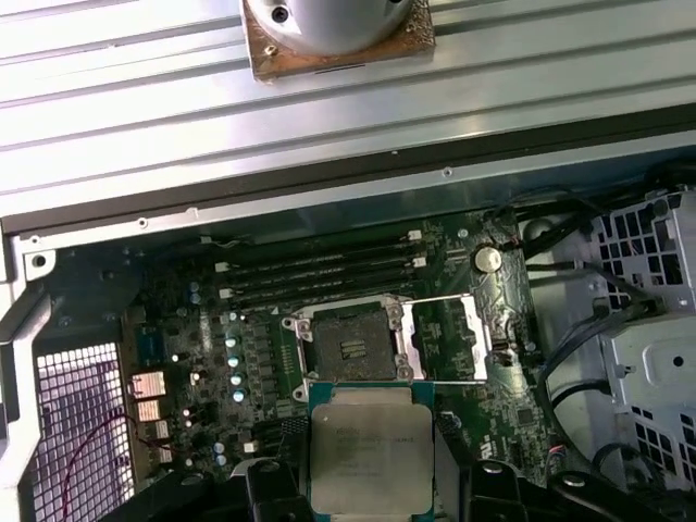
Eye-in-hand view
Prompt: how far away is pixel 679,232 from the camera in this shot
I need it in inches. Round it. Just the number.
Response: 10

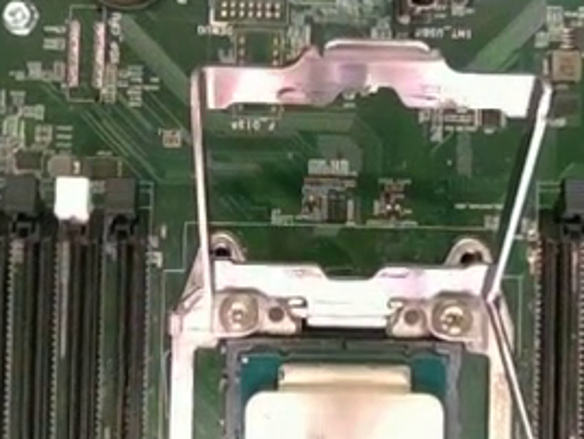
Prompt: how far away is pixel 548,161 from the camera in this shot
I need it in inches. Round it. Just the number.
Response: 8

